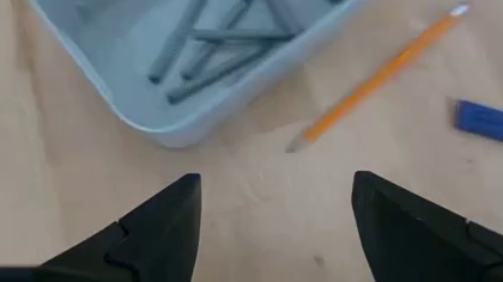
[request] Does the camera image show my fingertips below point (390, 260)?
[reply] No.
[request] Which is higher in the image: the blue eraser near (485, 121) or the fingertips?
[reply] The blue eraser near (485, 121) is higher in the image.
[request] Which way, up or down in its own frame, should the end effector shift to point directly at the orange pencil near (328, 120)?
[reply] It's down in the gripper's frame.
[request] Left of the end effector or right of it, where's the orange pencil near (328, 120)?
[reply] Right.
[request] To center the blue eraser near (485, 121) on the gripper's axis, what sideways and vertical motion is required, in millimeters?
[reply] The gripper should go 167 mm right and 41 mm down.
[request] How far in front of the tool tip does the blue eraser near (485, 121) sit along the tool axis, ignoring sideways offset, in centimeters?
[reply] Close to 16.3 cm.
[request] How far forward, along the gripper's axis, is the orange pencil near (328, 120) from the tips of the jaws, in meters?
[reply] 0.161 m along the approach axis.
